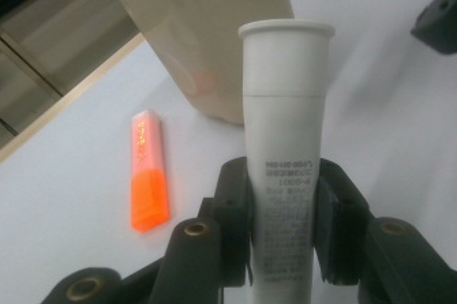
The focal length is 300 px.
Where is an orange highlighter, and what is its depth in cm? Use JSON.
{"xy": [150, 207], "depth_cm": 19.1}
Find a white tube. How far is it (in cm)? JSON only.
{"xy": [284, 42], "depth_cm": 7.7}
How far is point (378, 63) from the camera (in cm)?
21.6
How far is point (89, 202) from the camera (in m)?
0.235
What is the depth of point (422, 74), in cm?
19.5
